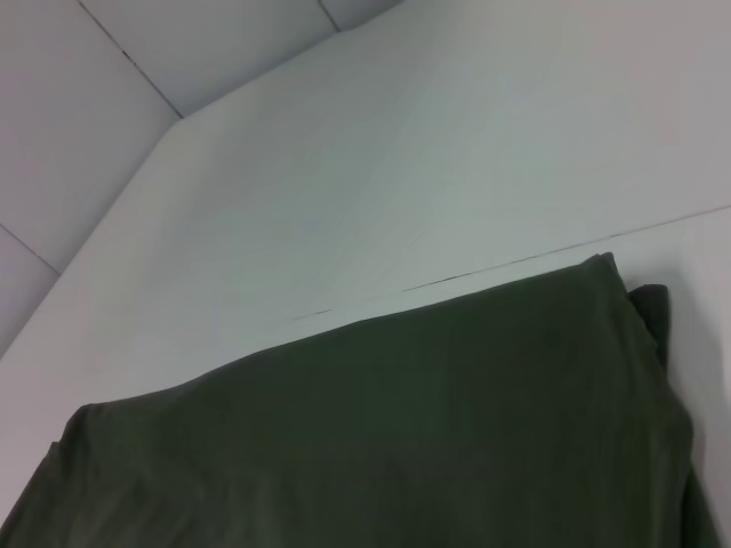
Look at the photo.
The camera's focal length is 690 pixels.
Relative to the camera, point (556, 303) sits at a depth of 39 cm.
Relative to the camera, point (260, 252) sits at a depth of 67 cm.
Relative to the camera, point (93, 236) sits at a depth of 105 cm.
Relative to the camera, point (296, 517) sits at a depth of 39 cm.
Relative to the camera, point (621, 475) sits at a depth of 30 cm.
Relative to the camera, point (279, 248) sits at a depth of 65 cm.
